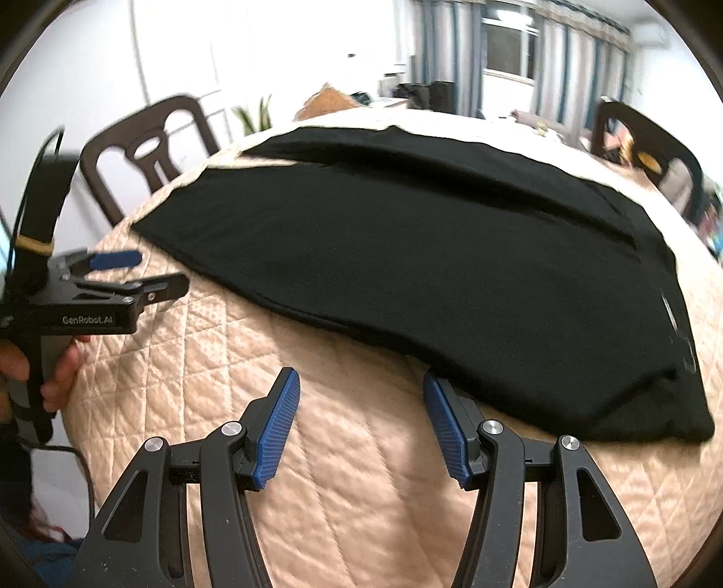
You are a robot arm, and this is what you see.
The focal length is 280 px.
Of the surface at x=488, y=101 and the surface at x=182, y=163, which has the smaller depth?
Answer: The surface at x=182, y=163, it seems.
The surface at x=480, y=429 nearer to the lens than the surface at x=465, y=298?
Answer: yes
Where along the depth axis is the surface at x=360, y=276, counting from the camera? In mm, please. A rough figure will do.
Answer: Roughly 158 millimeters.
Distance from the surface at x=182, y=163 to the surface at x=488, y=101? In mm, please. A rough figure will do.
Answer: Estimated: 3895 millimeters.
